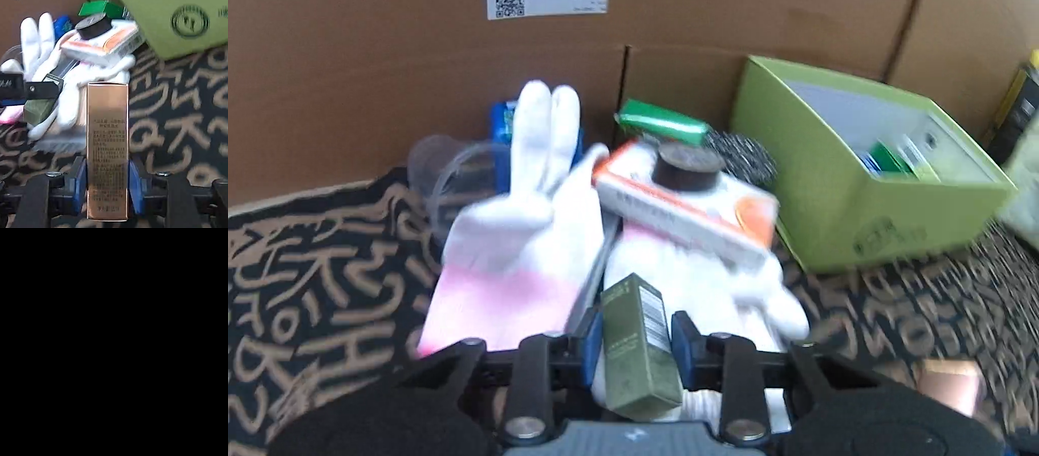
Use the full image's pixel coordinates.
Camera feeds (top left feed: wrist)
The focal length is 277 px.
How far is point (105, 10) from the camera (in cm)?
34.1
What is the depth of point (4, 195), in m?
0.09
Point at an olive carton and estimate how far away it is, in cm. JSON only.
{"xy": [38, 107], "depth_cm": 26.0}
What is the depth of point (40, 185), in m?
0.09
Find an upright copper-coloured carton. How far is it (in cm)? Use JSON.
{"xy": [107, 127], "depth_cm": 13.2}
